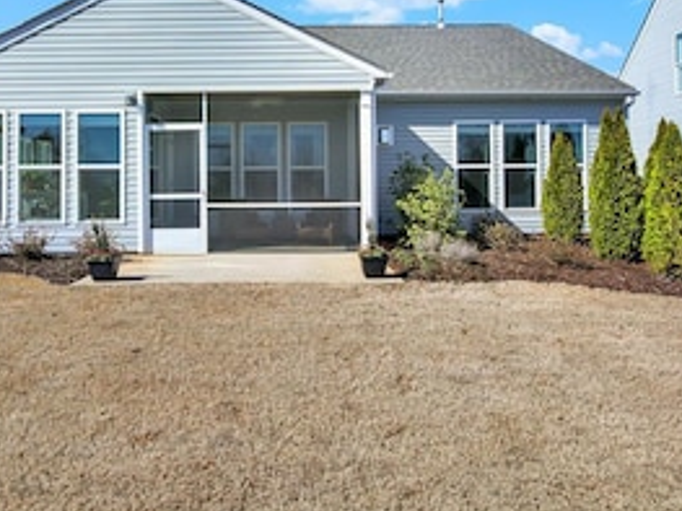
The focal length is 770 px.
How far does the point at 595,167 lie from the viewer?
40.5 ft

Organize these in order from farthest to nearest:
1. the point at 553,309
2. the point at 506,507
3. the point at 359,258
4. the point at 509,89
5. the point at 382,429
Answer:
the point at 509,89 → the point at 359,258 → the point at 553,309 → the point at 382,429 → the point at 506,507

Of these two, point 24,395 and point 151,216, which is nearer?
point 24,395

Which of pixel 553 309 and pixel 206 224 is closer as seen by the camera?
pixel 553 309

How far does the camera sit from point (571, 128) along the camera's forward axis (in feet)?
52.5

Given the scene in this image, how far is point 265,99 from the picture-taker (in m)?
15.8

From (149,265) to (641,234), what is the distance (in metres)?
7.57

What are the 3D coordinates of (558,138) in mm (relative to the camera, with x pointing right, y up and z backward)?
(4031, 2225, -14411)

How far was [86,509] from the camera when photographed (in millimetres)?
3741

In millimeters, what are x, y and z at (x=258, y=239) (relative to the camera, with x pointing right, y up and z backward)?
(-1689, 353, -15267)

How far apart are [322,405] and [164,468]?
4.55 ft

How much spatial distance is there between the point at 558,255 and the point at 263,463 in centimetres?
872

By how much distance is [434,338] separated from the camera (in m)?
7.33

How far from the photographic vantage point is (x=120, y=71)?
12710 mm

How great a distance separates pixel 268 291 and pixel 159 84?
5.17 meters

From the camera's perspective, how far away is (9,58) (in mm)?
12525

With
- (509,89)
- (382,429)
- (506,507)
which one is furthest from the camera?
(509,89)

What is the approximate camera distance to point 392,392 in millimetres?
5680

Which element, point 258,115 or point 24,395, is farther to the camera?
point 258,115

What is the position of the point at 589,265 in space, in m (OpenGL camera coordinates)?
(3.68, -0.11, -11.72)

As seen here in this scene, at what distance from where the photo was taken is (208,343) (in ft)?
22.8

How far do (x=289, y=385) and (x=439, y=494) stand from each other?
1973 mm

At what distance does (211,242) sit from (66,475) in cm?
1032
